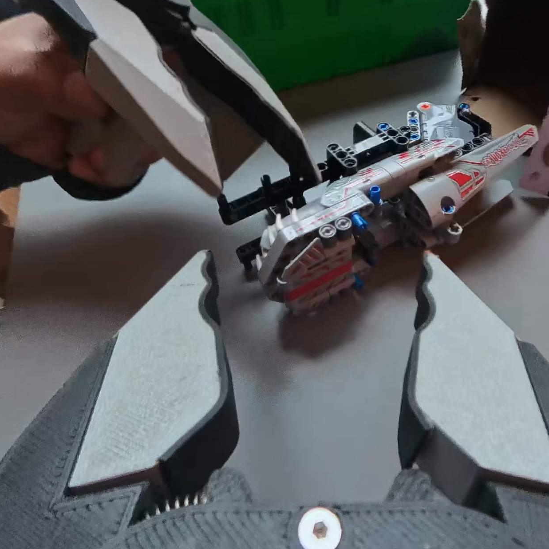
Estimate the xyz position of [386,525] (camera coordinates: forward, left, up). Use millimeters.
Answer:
(47, -16, -35)

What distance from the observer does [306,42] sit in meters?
0.307

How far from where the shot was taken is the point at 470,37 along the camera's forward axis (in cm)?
26.8

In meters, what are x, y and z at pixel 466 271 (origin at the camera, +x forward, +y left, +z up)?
(0.192, -0.113, 0.002)

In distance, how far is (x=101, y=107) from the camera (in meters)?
0.168

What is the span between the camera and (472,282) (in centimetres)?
18.7

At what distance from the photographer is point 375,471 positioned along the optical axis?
146mm

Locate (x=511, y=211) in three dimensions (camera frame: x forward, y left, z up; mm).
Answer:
(210, -153, 40)

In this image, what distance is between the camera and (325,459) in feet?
0.504

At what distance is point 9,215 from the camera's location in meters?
0.929

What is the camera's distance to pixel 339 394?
168 millimetres

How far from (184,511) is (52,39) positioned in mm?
204

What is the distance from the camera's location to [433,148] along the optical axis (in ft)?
0.577
